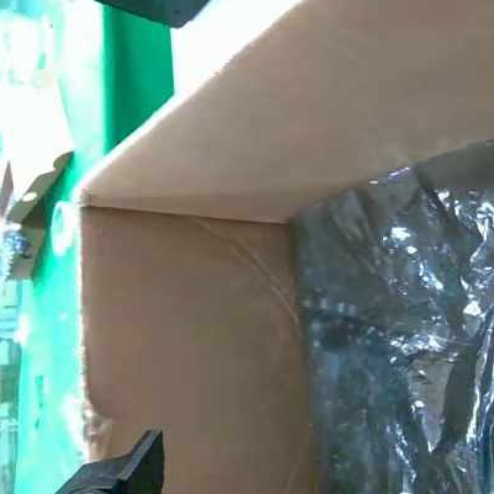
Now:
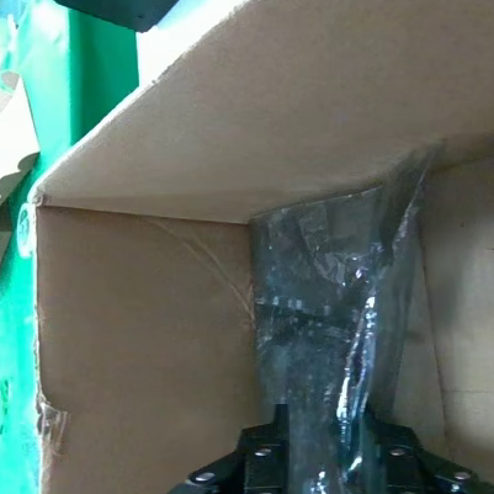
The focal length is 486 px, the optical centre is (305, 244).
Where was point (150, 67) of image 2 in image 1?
[186, 63]
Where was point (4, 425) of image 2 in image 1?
[39, 419]
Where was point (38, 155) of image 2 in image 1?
[73, 154]
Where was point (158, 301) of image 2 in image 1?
[202, 304]
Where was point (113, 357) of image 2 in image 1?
[158, 363]
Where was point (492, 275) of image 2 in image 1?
out of view
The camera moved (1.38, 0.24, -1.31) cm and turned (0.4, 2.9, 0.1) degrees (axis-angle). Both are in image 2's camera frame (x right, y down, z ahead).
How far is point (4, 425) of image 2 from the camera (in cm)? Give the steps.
Same point in image 1: (39, 419)
Lens distortion: too large to triangulate
Depth by eye ≈ 93.3 cm
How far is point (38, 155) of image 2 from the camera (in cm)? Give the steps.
Same point in image 1: (73, 154)
Lens distortion: small
Corrected for the turn = (73, 154) rotated by (-0.4, -2.9, -0.1) degrees = (42, 156)
Shift in x = 42 - 38 = 4 px, too small to triangulate
Depth by eye ≈ 85.1 cm
